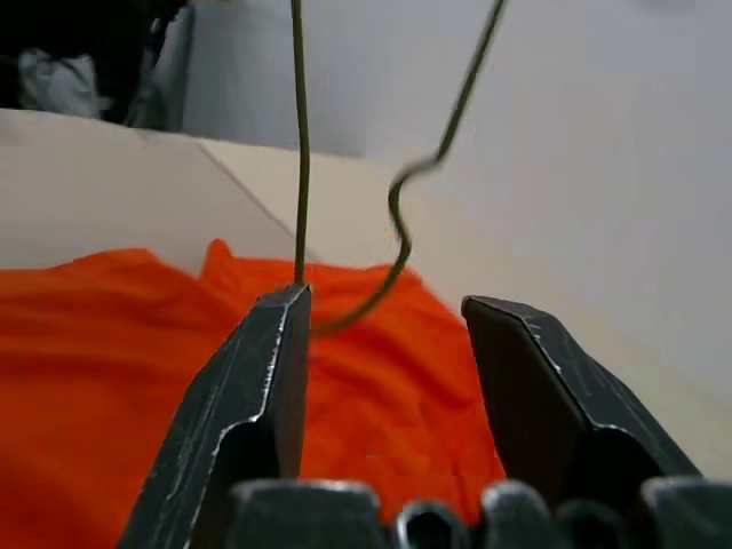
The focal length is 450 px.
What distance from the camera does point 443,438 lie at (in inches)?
11.20

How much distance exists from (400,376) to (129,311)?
0.597 ft

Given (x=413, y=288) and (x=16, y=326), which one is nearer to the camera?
(x=16, y=326)

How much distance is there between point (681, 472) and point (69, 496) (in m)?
0.22

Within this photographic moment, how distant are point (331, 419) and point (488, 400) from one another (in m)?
0.19

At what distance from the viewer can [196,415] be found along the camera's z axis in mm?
60

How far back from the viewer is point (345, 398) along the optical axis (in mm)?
277

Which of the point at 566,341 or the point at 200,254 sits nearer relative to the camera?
the point at 566,341

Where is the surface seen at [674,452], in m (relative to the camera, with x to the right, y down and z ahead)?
(0.042, 0.024, 0.060)

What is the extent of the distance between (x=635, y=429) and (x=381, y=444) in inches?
8.35

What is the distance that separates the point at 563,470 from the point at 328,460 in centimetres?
19.6

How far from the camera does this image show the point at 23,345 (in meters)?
0.24

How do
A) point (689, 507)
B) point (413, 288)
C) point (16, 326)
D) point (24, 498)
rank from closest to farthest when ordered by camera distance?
point (689, 507) < point (24, 498) < point (16, 326) < point (413, 288)

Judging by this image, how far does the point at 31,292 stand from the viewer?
0.881 feet

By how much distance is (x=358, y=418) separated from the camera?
10.48 inches

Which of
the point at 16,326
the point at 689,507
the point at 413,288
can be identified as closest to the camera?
the point at 689,507

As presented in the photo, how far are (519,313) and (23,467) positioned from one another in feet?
0.71

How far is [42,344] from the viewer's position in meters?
0.24

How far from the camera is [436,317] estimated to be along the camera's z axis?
385 millimetres

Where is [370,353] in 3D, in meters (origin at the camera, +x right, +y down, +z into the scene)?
(0.007, 0.057, 0.319)

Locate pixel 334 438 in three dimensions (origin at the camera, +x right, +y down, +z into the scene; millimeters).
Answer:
(-14, 93, 253)

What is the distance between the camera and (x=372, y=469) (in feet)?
0.80

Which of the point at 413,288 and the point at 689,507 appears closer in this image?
the point at 689,507
